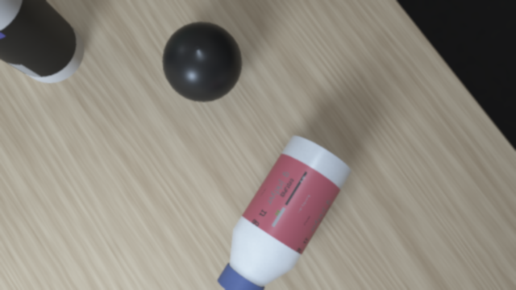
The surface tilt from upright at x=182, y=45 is 68 deg.
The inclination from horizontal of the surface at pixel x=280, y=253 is 25 deg.
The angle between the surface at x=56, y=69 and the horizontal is 90 deg.
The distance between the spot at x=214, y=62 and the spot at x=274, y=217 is 4.3 inches.
